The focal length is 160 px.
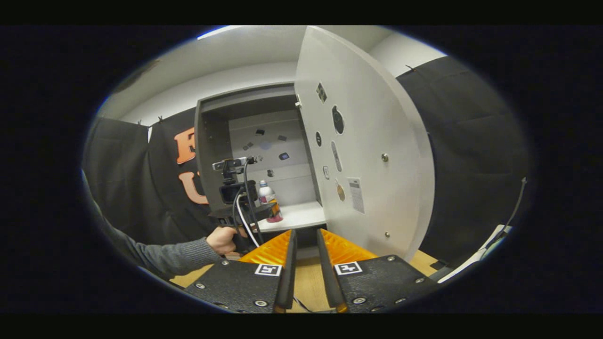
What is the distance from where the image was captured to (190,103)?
3.045ft

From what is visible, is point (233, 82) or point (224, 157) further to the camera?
point (233, 82)

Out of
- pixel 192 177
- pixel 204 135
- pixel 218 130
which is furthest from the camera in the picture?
pixel 192 177

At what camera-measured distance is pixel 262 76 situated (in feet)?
3.707

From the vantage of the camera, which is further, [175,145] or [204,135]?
[175,145]

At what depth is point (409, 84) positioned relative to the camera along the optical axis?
0.640 metres

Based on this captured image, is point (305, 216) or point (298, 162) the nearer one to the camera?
point (305, 216)

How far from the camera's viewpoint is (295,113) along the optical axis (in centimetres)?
87.2

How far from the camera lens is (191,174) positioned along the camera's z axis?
0.847 metres

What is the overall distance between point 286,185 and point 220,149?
1.489ft

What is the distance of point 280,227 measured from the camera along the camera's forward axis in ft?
1.768

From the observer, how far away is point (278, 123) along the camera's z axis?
863 mm

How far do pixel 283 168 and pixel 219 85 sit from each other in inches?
44.30

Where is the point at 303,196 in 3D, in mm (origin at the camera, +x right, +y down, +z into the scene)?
(5, 161, 920)

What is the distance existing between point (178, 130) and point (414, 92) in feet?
5.607

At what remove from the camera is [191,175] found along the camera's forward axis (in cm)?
84.5

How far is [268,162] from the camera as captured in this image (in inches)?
34.62

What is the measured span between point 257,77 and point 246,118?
2.390 feet

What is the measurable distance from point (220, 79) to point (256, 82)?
37.2cm

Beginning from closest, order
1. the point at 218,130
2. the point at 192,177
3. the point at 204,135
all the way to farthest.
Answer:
1. the point at 204,135
2. the point at 218,130
3. the point at 192,177

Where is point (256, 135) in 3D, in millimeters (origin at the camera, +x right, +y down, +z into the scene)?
(-272, -255, 848)

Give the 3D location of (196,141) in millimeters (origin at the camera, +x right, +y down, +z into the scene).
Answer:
(-368, -123, 417)

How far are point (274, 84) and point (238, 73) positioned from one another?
1.033 meters
